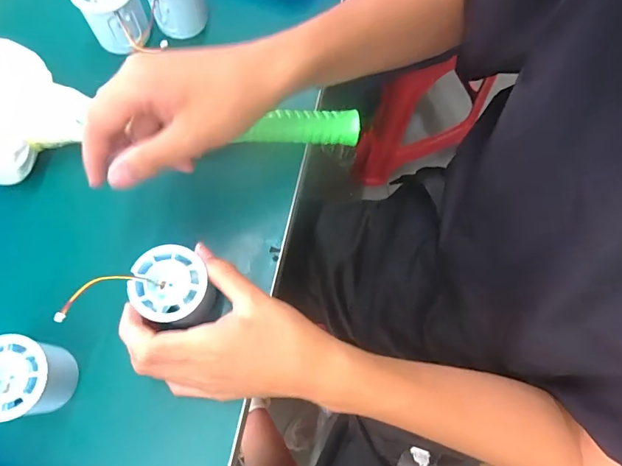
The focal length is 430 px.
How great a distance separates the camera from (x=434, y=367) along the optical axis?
0.34 meters

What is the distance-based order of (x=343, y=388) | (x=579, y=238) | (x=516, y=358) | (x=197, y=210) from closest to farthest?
(x=579, y=238), (x=343, y=388), (x=516, y=358), (x=197, y=210)

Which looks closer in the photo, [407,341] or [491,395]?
[491,395]

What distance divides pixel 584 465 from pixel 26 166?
1.650 feet

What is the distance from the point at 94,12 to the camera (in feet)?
1.26

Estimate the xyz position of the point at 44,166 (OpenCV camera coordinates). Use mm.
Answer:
(-233, -57, 376)

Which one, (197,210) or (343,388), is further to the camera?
(197,210)

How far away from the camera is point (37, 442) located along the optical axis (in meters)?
0.31

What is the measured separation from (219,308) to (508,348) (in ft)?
0.82

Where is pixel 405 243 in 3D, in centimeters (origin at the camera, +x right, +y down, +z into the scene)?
(10.9, 1.4, 49.1)

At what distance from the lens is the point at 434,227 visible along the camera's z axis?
0.47 meters

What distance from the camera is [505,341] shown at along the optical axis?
1.183 ft

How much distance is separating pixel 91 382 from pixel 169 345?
12.3cm

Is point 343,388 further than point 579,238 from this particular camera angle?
Yes

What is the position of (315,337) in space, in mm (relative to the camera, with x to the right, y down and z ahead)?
(3, 76, 299)

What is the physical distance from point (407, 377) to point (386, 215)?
0.26m

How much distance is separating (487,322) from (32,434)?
1.278 ft

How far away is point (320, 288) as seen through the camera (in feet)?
1.69

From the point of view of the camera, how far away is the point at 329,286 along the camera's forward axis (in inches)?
20.21

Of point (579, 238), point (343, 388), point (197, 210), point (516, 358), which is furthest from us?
point (197, 210)

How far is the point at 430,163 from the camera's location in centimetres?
116.1

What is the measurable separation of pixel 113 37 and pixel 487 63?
32.8 centimetres

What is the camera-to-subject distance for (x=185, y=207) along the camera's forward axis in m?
0.43
